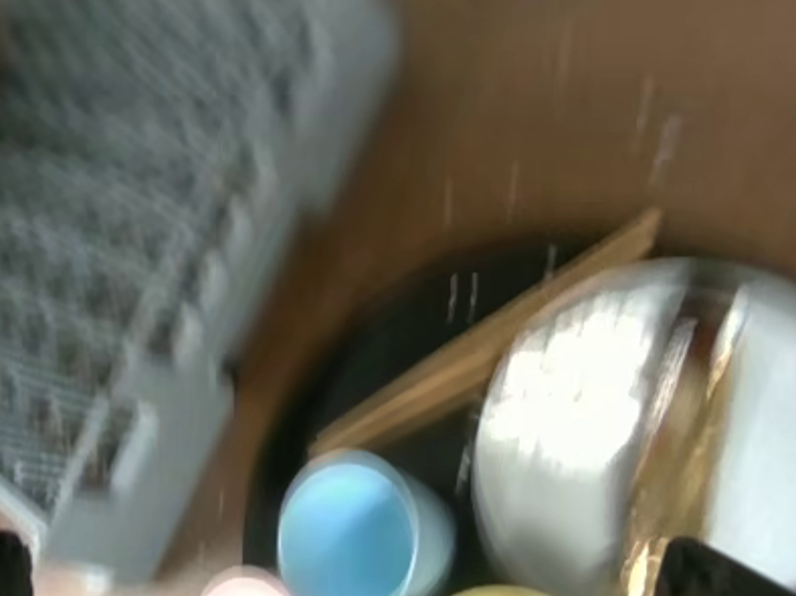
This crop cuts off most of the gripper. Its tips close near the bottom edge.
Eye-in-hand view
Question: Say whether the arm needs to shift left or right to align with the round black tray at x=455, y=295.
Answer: Right

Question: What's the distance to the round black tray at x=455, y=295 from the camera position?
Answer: ~42.2cm

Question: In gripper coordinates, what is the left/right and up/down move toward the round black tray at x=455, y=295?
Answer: Right by 7.2cm / down by 8.5cm

